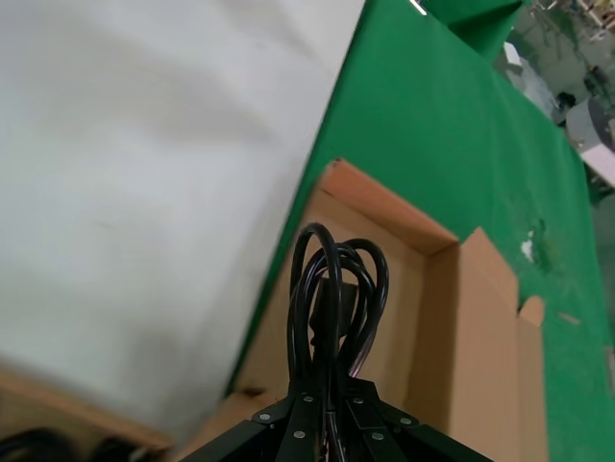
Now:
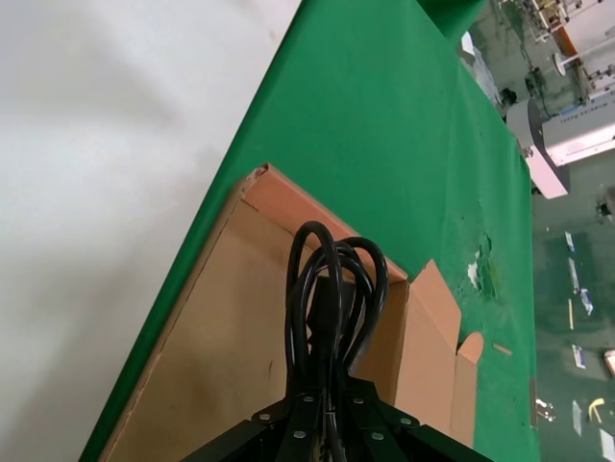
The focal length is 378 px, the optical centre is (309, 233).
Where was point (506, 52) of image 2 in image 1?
[558, 57]
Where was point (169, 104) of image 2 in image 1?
[268, 128]
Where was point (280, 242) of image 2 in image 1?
[353, 219]
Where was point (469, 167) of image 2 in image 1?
[514, 160]
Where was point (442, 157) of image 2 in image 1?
[485, 152]
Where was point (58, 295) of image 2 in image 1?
[219, 247]
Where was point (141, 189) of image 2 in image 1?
[258, 183]
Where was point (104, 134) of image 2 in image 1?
[233, 150]
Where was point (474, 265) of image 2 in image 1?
[528, 242]
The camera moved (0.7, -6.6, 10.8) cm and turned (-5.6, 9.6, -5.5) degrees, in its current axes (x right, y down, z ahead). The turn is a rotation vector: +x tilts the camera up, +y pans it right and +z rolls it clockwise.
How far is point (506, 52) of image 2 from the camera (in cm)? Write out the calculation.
Match in image 1: (558, 57)
Lens distortion: small
Corrected for the turn = (558, 57) rotated by (5.6, -9.6, 5.5) degrees = (500, 50)
Parallax in x = 500 - 506 = -6 px, too small to triangulate
Depth by eye ≈ 373.6 cm
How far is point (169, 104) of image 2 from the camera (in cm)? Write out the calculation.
Match in image 1: (268, 128)
Lens distortion: small
Corrected for the turn = (268, 128) rotated by (5.6, -9.6, 5.5) degrees = (213, 76)
Parallax in x = 213 - 169 = 44 px
Pixels from centre = 213 - 309 = -96 px
Depth = (focal length · move right - pixels from centre · move ahead) / parallax = (378 · 0.7 - (-96) · 10.8) / 44 = (264.6 - (-1036.8)) / 44 = 1301.4 / 44 = 29.6 cm
